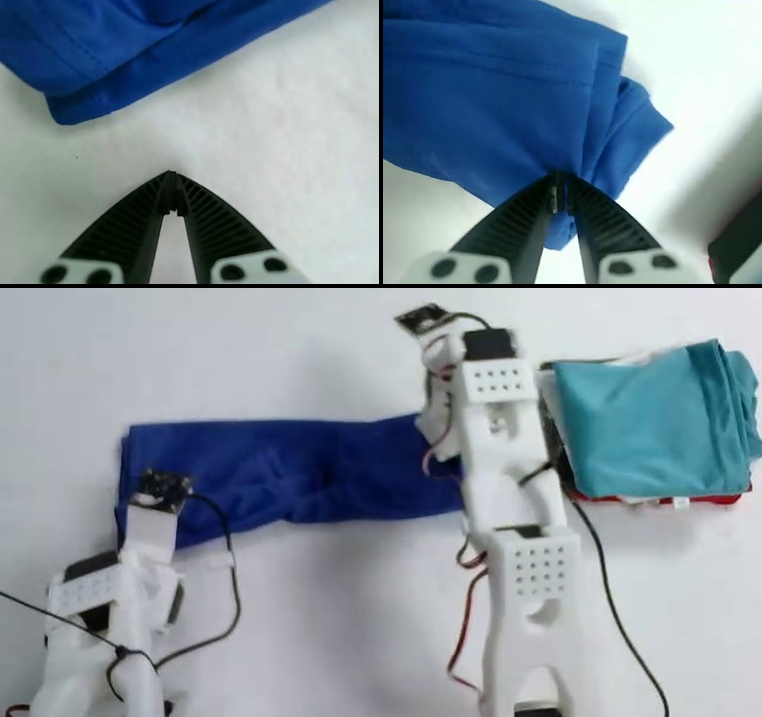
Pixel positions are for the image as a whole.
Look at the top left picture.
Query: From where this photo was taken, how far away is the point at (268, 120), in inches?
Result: 4.6 in
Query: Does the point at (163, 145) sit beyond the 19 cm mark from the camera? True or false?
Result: false
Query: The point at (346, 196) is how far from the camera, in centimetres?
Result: 12.4 cm
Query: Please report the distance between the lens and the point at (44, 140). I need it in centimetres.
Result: 12.7 cm
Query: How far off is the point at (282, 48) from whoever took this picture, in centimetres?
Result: 10.9 cm
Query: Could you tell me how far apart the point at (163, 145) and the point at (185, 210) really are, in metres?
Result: 0.032 m
